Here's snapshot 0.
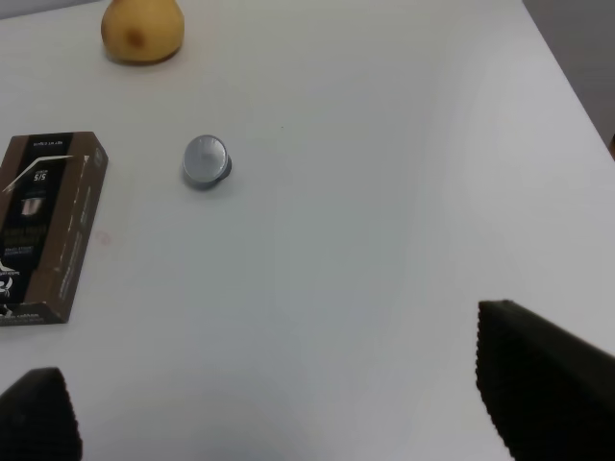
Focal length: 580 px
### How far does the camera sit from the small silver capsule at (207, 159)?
42.3 centimetres

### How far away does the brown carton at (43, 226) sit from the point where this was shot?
39.0 centimetres

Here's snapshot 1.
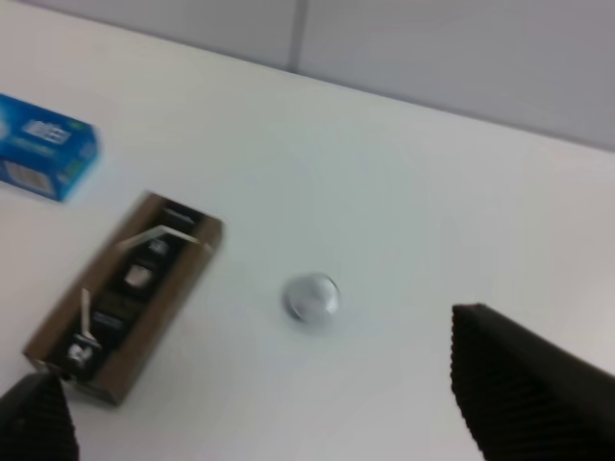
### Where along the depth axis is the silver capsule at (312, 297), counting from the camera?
40.4 centimetres

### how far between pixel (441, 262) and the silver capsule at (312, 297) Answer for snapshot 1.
12.5 centimetres

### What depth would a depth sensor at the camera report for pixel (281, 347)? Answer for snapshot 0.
35.8 centimetres

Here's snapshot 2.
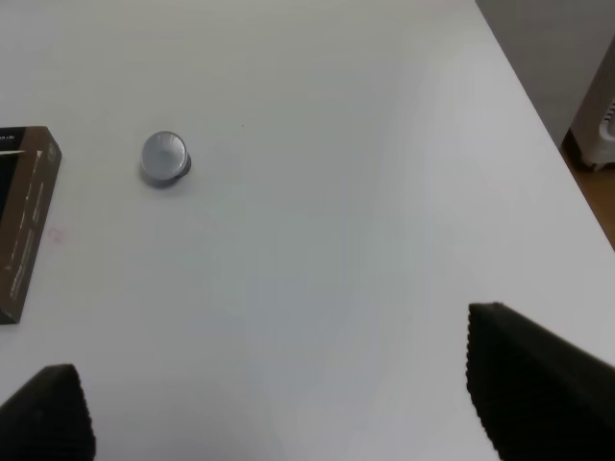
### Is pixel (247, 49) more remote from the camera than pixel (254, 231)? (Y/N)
Y

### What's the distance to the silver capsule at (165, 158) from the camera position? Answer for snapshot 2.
41.7 centimetres

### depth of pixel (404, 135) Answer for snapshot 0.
46.5 centimetres

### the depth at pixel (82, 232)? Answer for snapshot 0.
40.9 centimetres

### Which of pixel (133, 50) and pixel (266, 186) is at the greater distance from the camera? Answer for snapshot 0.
pixel (133, 50)

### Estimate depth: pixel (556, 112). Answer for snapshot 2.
102.0 centimetres

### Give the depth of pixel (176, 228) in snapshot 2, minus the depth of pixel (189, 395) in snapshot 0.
6.8 centimetres

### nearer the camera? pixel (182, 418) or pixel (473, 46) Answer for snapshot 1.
pixel (182, 418)

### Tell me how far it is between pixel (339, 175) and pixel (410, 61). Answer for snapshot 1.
13.9 centimetres

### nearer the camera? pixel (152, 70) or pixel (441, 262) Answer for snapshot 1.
pixel (441, 262)

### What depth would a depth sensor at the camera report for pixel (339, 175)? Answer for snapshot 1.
51.0 centimetres

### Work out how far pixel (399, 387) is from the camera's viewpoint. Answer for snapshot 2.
34.2 centimetres

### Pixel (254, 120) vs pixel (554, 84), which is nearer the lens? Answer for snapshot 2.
pixel (254, 120)

